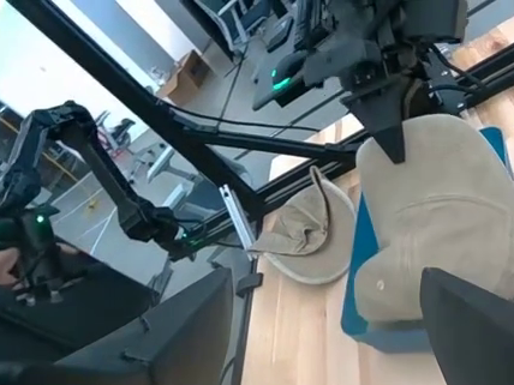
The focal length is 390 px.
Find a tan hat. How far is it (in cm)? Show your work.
Pixel: (305, 245)
Edges: (287, 273), (346, 194)
Size in the image = sqrt((346 - 287)^2 + (273 - 194)^2) = 99 px
Real size ≈ 15.1 cm
Distance = focal length * real size / size in the image = 390 * 15.1 / 99 = 59.5 cm
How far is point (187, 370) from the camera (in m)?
0.071
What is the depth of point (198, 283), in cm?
9.2
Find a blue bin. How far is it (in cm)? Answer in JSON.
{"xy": [390, 341], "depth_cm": 40.8}
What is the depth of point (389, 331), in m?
0.391
